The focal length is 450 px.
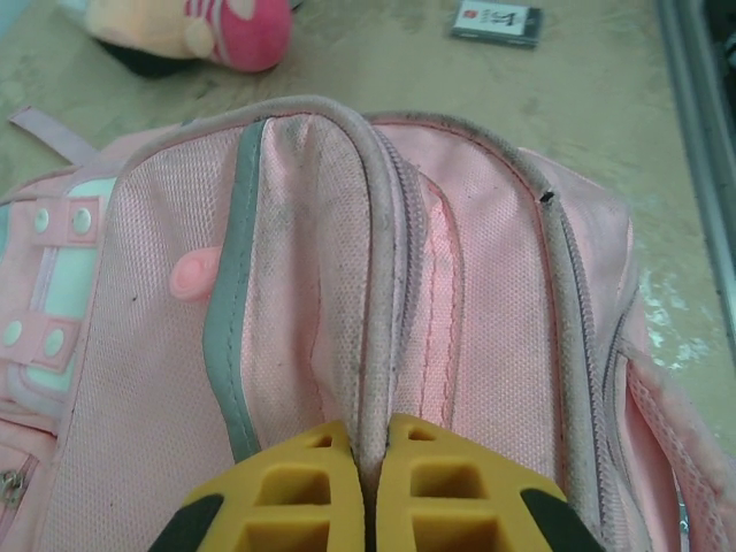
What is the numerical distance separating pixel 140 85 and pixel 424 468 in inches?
19.84

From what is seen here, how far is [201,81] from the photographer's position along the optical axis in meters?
0.45

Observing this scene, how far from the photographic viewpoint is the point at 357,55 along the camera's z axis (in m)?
0.46

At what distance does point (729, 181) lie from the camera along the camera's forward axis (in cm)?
35.1

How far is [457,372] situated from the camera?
4.33 inches

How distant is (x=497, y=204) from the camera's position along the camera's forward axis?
124 millimetres

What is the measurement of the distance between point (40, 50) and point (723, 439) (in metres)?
0.71

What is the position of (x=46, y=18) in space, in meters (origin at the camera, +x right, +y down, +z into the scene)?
(-0.372, -0.301, 0.524)

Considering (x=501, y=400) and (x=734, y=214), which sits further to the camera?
(x=734, y=214)

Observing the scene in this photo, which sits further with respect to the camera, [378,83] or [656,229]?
[378,83]

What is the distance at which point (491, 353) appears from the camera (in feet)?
0.36

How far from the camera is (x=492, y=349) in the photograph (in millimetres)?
111

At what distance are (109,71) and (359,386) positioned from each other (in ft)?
1.72

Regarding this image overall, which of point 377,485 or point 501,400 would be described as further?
point 501,400

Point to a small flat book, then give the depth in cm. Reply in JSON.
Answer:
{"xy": [495, 18], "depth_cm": 45.0}

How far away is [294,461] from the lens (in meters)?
0.07

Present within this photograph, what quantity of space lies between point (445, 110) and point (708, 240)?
0.23m

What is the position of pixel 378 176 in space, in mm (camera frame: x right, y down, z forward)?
(3, -22, 100)
